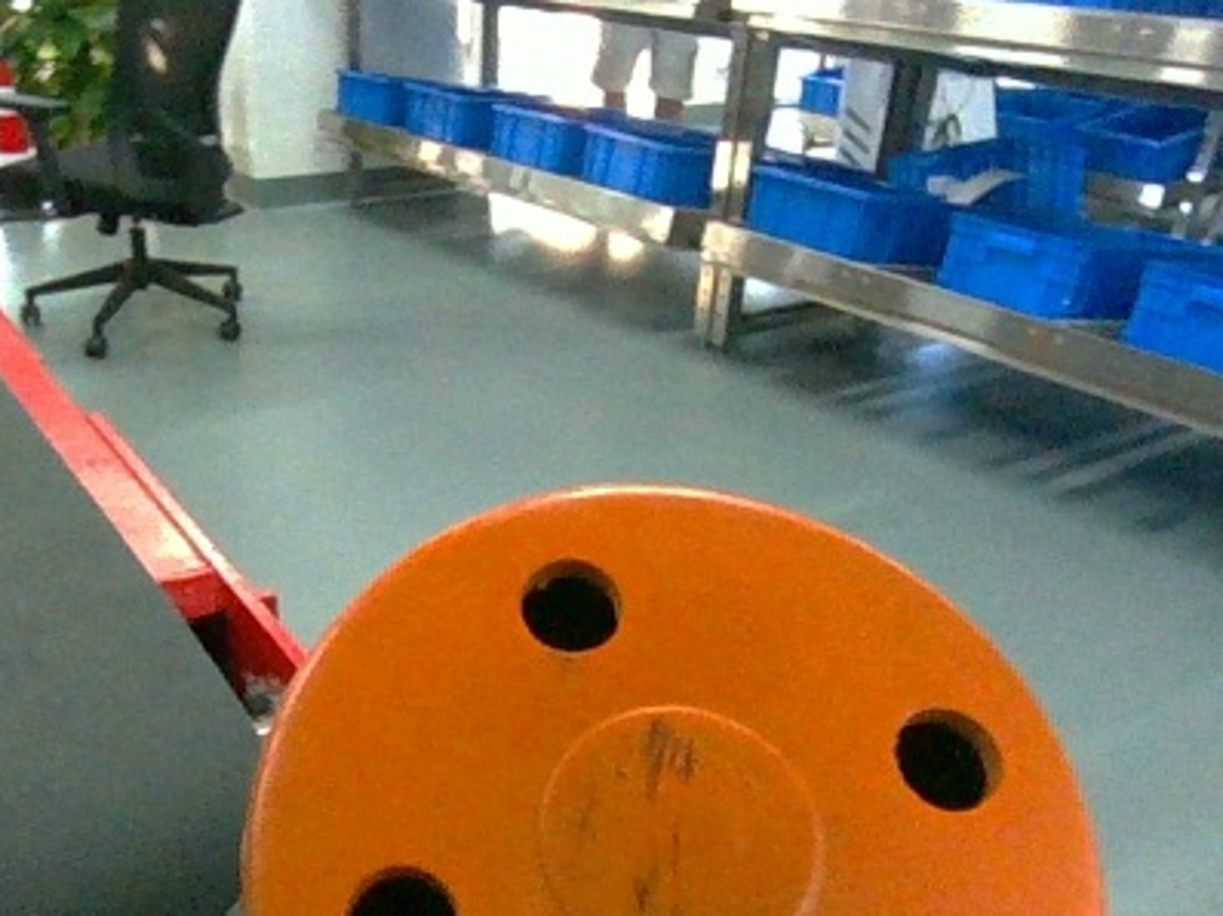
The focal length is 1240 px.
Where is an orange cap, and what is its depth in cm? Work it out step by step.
Location: (677, 889)
Edges: (250, 908), (1101, 908)
Size in the image = 1101 - 250 = 851 px
Physical size ≈ 4.5 cm
Depth = focal length * physical size / size in the image = 1240 * 4.5 / 851 = 6.6 cm
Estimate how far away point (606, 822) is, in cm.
6.5
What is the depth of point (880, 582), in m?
0.068
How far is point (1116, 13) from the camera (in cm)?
217.9
